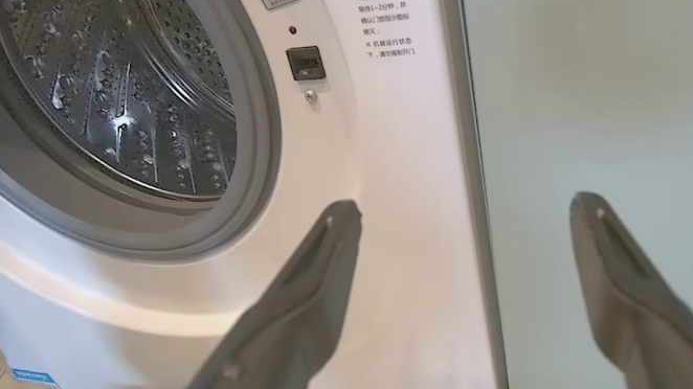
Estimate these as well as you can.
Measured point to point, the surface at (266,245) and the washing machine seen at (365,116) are 0.174m apart.
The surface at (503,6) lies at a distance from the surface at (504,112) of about 0.063m.
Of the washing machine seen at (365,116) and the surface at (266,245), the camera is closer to the washing machine seen at (365,116).
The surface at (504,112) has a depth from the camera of 0.290m.
